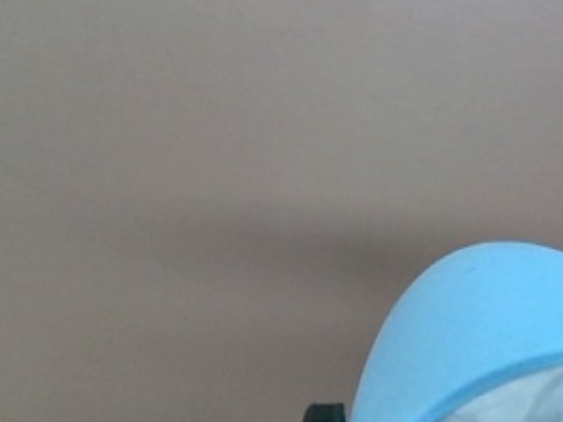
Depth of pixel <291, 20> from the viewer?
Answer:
0.470 m.
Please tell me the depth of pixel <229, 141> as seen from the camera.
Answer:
0.488 m.
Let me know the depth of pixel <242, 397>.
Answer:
0.515 m.
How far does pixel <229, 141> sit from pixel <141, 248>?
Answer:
0.083 m.
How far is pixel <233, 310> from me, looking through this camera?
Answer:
0.506 m.
